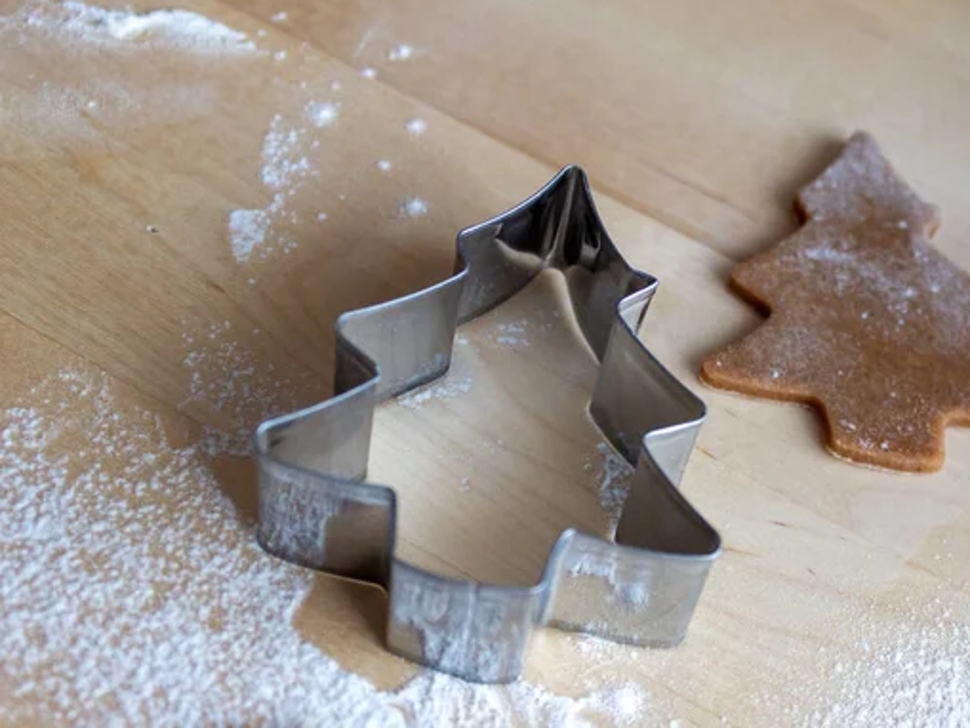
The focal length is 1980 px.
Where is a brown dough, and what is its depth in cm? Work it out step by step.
Pixel: (875, 323)
Opposite edges: (799, 193), (967, 425)
Span in pixels = sqrt((967 - 799)^2 + (425 - 193)^2) = 286 px
Physical span ≈ 4.9 cm
Depth = focal length * physical span / span in pixels = 1980 * 4.9 / 286 = 33.9 cm
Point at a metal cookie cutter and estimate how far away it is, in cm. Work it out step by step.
Pixel: (420, 355)
Opposite edges: (431, 664), (584, 176)
Span in pixels = sqrt((584 - 431)^2 + (664 - 176)^2) = 511 px
Physical span ≈ 7.5 cm
Depth = focal length * physical span / span in pixels = 1980 * 7.5 / 511 = 29.1 cm
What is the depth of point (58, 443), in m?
0.30
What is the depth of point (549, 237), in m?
0.33
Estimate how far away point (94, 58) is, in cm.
35.0
